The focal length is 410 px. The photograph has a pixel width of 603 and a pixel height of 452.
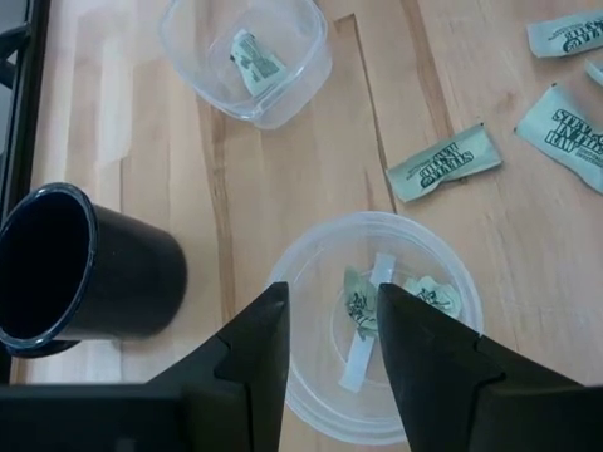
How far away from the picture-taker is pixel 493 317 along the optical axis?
214 millimetres

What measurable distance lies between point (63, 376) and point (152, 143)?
0.208 meters

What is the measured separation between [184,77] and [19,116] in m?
0.226

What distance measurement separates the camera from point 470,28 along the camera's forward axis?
0.856 feet

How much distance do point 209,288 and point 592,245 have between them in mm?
233

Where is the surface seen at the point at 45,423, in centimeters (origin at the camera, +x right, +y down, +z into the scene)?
(-2.3, 1.7, 3.5)

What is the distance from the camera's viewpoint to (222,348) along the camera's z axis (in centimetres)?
6.9

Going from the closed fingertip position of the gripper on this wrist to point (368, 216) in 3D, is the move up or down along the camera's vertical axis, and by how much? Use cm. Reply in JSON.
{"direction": "up", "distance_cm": 2.5}

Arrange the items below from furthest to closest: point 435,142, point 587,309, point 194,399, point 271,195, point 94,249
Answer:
point 271,195
point 435,142
point 94,249
point 587,309
point 194,399

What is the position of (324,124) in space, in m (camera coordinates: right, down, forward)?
(0.016, -0.071, 0.287)

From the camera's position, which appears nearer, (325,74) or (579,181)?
(579,181)

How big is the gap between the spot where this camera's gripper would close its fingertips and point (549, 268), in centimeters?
15.5

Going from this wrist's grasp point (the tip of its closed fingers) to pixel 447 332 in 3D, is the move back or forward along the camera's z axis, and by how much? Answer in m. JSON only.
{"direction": "back", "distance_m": 0.034}

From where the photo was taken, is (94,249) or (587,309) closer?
(587,309)

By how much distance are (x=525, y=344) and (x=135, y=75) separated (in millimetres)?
389

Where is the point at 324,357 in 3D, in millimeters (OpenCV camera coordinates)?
(14, 78, 240)

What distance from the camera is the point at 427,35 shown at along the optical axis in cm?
27.2

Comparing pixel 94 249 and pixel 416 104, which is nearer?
pixel 94 249

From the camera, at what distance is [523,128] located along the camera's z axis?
0.230 meters

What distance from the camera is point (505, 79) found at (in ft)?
0.798

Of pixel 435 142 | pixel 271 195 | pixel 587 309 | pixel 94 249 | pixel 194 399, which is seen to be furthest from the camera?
pixel 271 195

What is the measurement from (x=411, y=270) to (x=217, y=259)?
0.140m

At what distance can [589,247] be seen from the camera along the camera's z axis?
204mm

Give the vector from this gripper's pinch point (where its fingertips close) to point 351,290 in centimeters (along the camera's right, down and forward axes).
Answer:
(2.1, 1.9, 13.4)

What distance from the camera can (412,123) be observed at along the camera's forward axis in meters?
0.260

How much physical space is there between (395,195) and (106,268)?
17.7 cm

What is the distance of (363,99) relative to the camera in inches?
11.00
